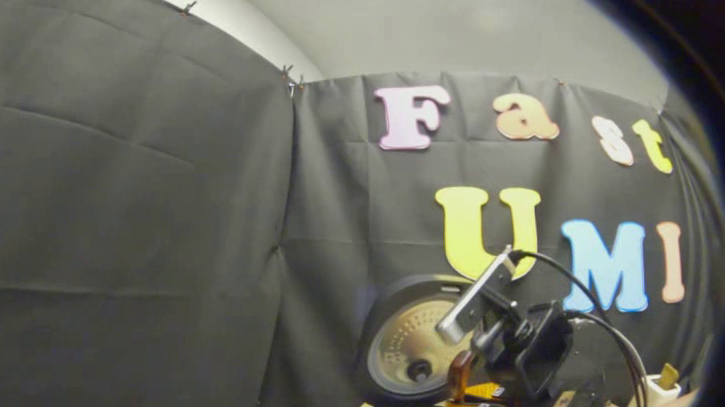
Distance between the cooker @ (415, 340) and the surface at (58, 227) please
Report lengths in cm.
Roughly 75.1 centimetres in a straight line.
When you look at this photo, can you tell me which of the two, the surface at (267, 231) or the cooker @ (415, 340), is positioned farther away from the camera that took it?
The surface at (267, 231), it's more distant.
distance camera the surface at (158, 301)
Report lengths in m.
Estimated at 0.609 metres.
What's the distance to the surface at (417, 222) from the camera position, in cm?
106.2 centimetres, roughly.
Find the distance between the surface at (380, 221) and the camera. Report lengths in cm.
Roughly 109.5 centimetres from the viewpoint.
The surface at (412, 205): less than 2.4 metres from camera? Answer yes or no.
yes
